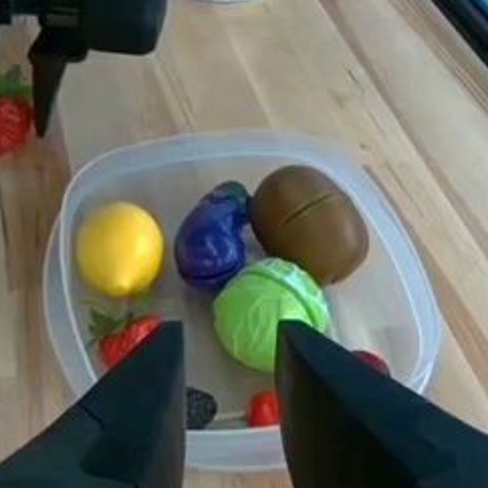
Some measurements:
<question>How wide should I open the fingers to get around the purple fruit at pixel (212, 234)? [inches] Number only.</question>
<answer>1.3</answer>
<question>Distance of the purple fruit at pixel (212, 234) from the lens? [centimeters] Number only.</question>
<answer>31.9</answer>
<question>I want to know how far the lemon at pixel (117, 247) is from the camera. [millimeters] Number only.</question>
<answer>311</answer>
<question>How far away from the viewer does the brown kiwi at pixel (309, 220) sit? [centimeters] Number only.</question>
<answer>31.8</answer>
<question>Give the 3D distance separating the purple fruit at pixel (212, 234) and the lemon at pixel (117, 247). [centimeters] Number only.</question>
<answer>4.6</answer>
